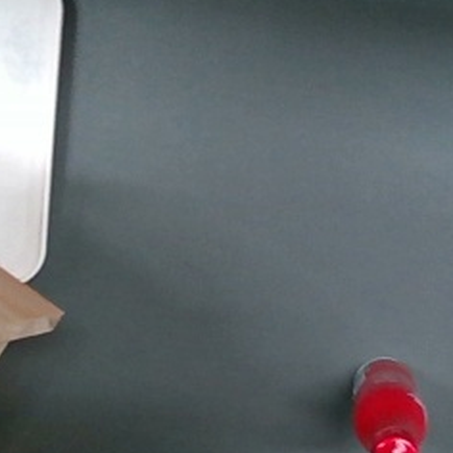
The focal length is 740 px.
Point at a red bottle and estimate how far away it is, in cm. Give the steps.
Location: (388, 409)
Opposite edges: (354, 417), (427, 417)
Span in the image = 427 - 354 = 73 px
Real span: about 4.9 cm
Depth = focal length * real span / span in the image = 740 * 4.9 / 73 = 49.7 cm
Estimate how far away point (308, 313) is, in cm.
62.9
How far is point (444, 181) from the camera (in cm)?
60.9
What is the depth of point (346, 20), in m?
0.60
